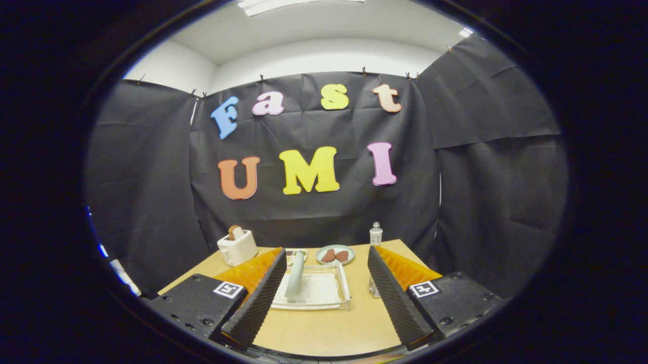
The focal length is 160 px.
Compute the depth of the white toaster at <236, 247> in camera coordinates. Reply in plain English.
Answer: It's 620 millimeters away.
Compute the depth of the surface at <218, 90> in camera coordinates. Reply in plain English.
Answer: It's 913 millimeters away.
Compute the depth of the small bottle at <375, 234> in camera coordinates. Reply in plain English.
Answer: It's 724 millimeters away.
Compute the depth of the surface at <371, 154> in camera coordinates. Reply in plain English.
Answer: It's 996 millimeters away.
Compute the depth of the surface at <409, 140> in camera coordinates. Reply in plain English.
Answer: It's 982 millimeters away.
Compute the depth of the surface at <360, 224> in camera coordinates. Reply in plain English.
Answer: It's 1021 millimeters away.
At what distance from the camera does the surface at <240, 188> appear? Reply in plain English.
Answer: Roughly 967 millimeters from the viewpoint.
